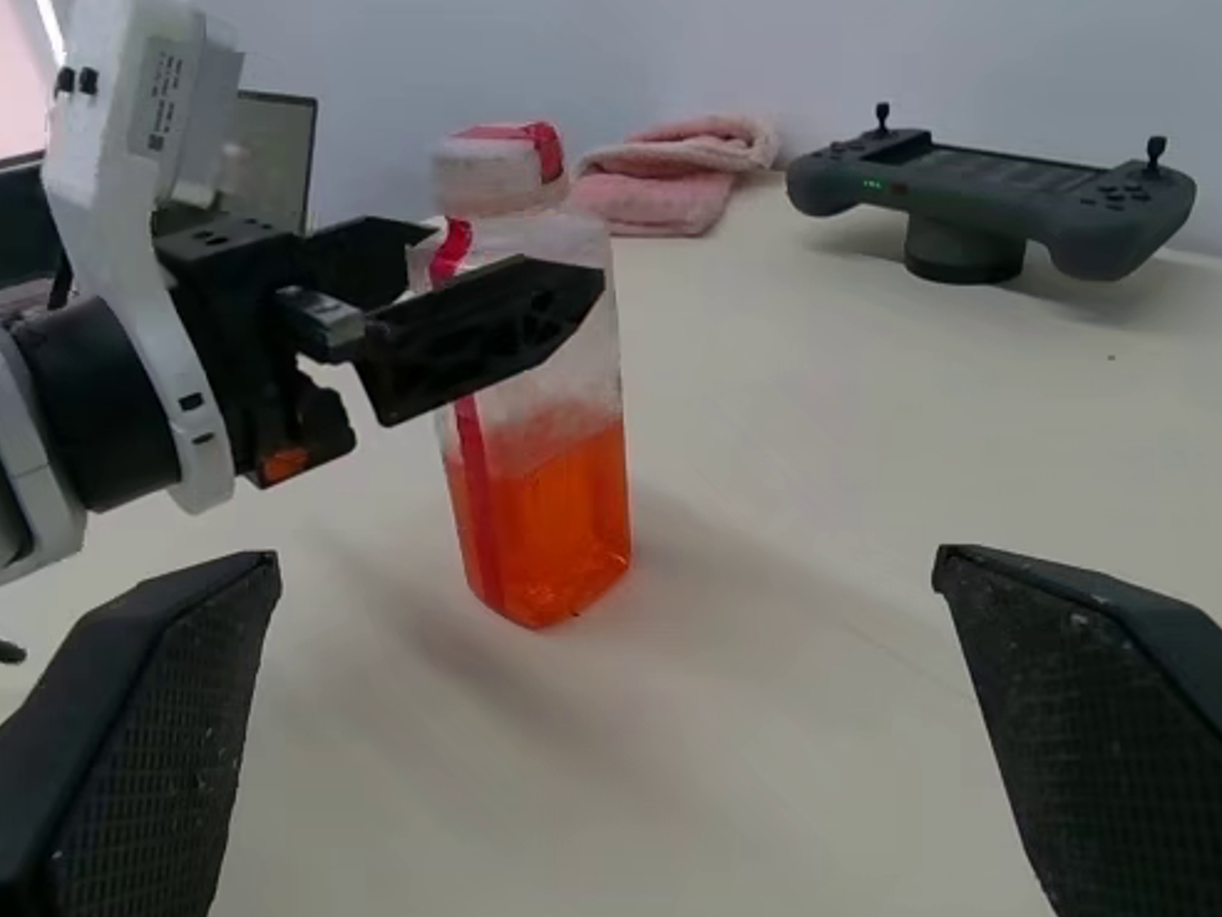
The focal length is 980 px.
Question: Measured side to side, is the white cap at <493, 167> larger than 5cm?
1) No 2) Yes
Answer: 1) No

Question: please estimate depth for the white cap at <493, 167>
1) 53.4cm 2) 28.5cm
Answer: 2) 28.5cm

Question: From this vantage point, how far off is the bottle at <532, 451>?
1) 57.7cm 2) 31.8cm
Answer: 2) 31.8cm

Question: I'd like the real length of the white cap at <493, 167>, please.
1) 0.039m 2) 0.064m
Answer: 1) 0.039m

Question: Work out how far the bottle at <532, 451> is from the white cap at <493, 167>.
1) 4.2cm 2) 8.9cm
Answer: 2) 8.9cm

